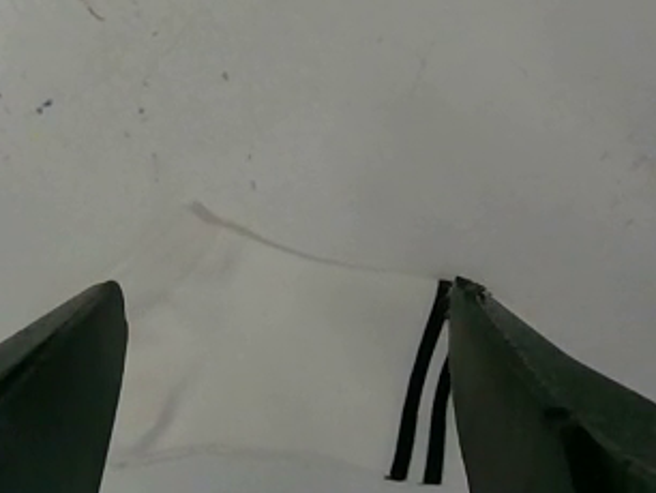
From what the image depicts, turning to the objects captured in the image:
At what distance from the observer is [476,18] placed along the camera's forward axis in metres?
0.299

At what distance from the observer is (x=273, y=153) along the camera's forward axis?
0.990 ft

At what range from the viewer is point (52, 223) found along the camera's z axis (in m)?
0.298

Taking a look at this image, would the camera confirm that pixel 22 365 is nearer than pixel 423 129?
Yes

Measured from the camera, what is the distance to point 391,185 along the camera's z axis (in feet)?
1.018

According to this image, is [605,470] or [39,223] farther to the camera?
[39,223]

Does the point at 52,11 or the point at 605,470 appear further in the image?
the point at 52,11

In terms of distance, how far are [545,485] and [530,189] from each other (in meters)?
0.239

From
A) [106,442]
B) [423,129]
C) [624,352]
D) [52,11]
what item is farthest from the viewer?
[624,352]

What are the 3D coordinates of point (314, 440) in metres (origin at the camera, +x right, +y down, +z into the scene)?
(-0.005, 0.074, 0.328)

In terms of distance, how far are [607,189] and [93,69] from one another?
19.4 cm

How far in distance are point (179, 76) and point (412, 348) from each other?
0.133 meters

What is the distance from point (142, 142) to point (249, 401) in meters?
0.105

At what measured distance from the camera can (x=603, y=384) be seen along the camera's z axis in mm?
100

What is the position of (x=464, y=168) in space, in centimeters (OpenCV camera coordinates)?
(5.0, -2.9, 31.2)

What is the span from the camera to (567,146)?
31.5 cm

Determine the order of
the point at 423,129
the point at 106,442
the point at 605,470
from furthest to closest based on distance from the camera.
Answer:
1. the point at 423,129
2. the point at 106,442
3. the point at 605,470

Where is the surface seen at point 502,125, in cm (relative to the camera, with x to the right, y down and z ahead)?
(6.4, -4.5, 31.0)

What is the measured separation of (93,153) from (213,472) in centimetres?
13.0

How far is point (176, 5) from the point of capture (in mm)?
285

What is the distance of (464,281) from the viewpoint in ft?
1.013

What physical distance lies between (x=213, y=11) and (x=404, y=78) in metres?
0.071

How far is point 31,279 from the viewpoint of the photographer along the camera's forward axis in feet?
0.989
